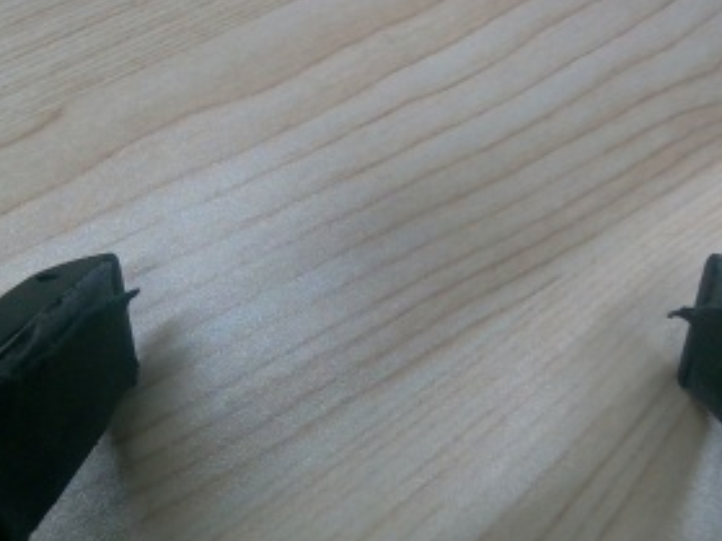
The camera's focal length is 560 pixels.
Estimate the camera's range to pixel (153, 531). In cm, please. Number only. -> 10.5
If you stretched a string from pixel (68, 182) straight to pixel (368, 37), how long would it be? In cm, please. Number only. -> 8.2
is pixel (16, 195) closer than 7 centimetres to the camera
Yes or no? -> no
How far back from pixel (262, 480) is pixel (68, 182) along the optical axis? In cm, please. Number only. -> 2.0
